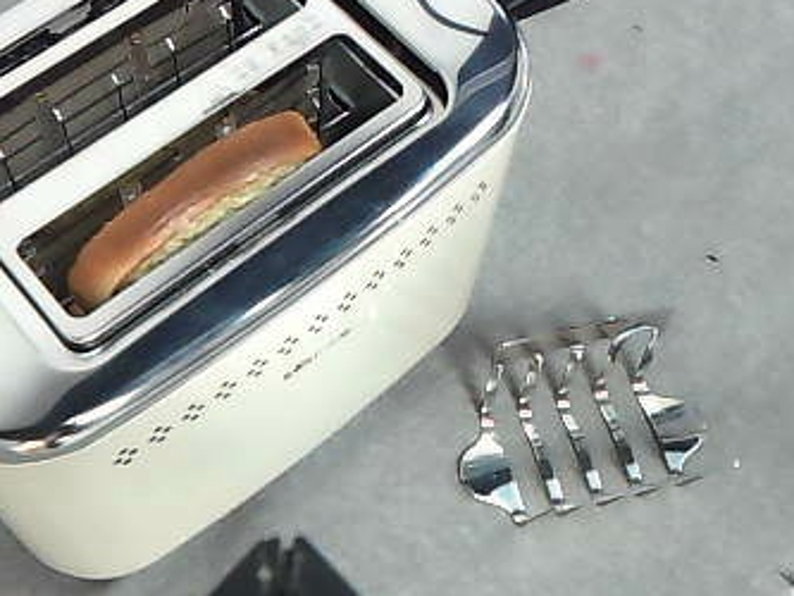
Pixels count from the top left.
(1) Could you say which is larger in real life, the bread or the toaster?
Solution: the toaster
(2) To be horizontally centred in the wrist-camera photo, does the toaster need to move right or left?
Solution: right
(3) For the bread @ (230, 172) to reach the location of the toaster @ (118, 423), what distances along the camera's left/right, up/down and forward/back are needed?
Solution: left by 1.3 inches; down by 3.1 inches; back by 0.7 inches
